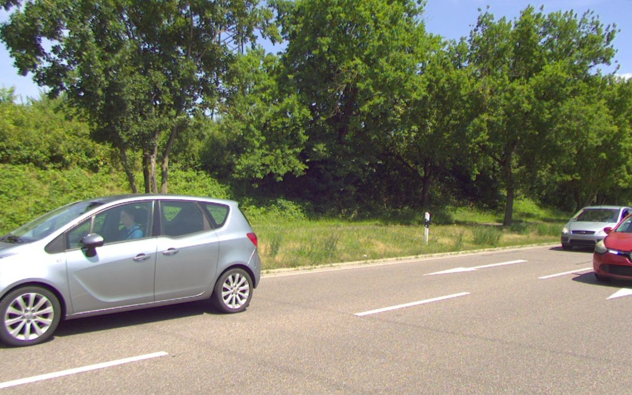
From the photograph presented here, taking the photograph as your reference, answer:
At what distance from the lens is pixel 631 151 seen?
31276 mm

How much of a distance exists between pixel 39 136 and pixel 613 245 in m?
20.2

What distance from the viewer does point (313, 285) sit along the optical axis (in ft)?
30.5

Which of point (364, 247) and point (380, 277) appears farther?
point (364, 247)

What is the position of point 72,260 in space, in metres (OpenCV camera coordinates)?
(-2.70, 0.67, 5.40)

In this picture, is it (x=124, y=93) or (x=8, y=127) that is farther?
(x=8, y=127)

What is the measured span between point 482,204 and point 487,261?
30745mm

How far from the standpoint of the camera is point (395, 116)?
25239mm

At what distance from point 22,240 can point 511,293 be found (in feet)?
24.5

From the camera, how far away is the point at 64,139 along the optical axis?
69.0 ft

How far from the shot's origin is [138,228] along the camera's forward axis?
243 inches

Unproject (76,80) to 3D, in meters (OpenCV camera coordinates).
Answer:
(-4.96, -2.33, 10.13)

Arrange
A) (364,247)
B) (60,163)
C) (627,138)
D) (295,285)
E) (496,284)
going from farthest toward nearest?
(627,138)
(60,163)
(364,247)
(496,284)
(295,285)

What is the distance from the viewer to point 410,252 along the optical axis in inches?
594

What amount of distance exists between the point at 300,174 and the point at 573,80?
14.2m

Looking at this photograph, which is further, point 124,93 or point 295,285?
point 124,93

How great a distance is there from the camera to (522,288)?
370 inches

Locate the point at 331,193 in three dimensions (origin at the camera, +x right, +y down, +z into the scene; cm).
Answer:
(79, -19, 2756)

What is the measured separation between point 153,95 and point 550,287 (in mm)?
9352

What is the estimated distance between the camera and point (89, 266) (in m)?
5.48

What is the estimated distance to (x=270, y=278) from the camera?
10109 millimetres

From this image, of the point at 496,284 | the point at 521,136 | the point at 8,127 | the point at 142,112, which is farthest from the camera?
the point at 521,136

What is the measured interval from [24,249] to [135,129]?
6.34 m
